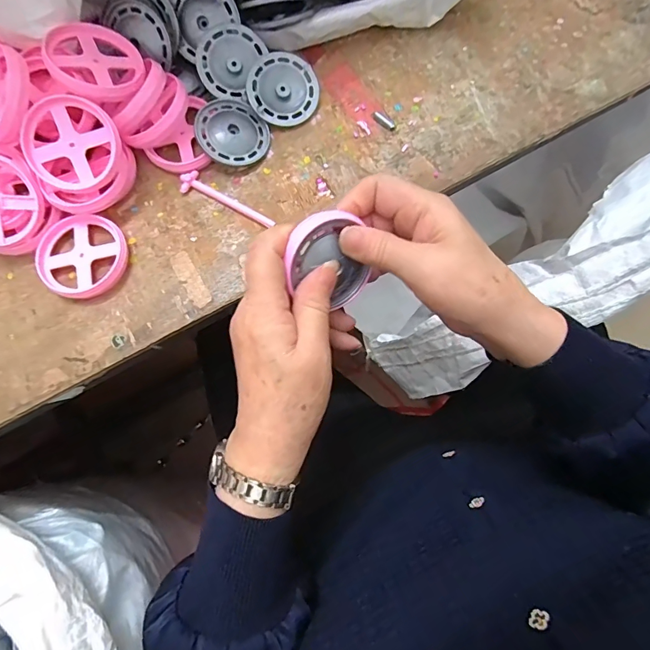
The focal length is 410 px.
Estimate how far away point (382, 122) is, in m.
0.34
